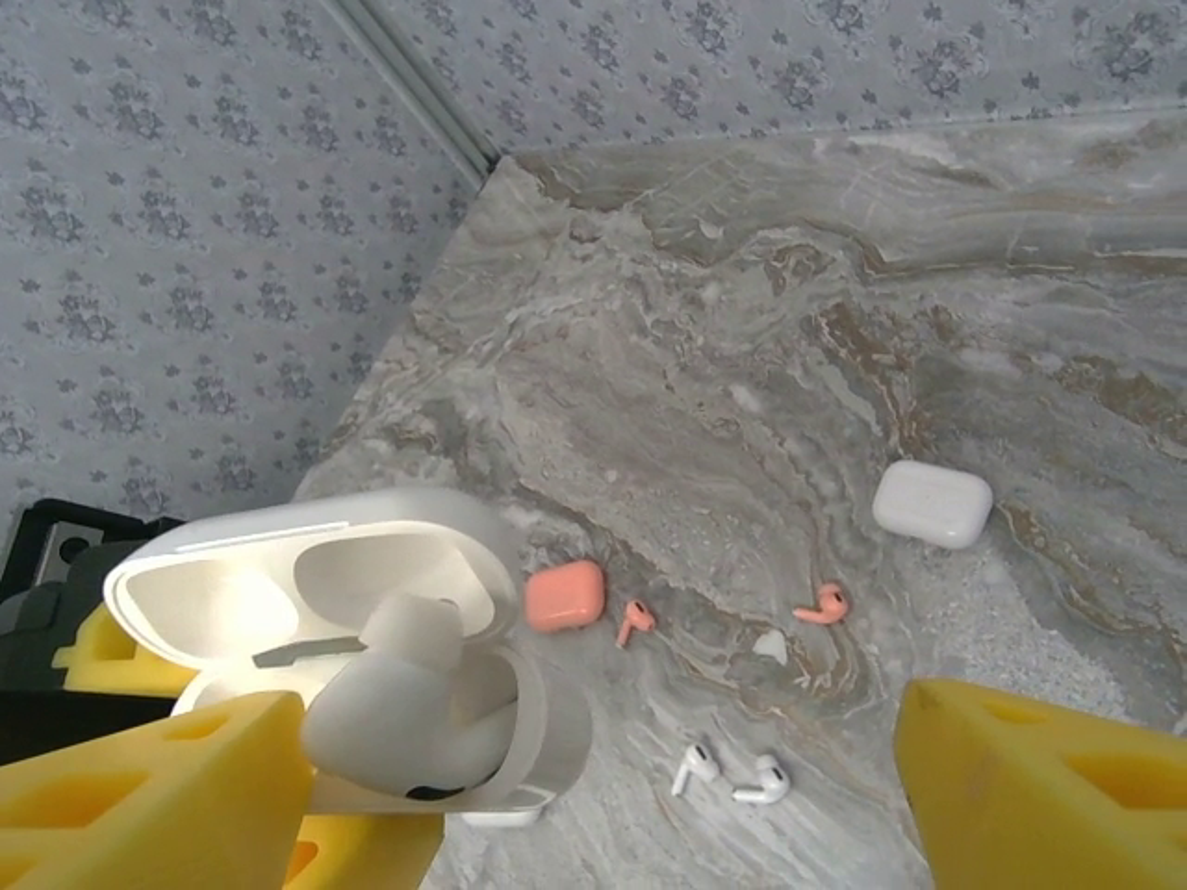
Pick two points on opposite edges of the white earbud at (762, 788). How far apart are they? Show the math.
Real size ≈ 2.6 cm
Opposite edges: (752, 803), (779, 765)
Apparent size = √((779 - 752)² + (803 - 765)²) = 47 px
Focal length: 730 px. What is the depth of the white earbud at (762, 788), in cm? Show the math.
Distance = focal length × real size / apparent size = 730 × 2.6 / 47 = 40.4 cm
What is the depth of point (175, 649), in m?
0.12
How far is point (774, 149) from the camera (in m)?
0.63
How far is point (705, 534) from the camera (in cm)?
48.4
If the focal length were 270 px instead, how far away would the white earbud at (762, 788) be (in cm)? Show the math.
Distance = focal length × real size / apparent size = 270 × 2.6 / 47 = 14.9 cm
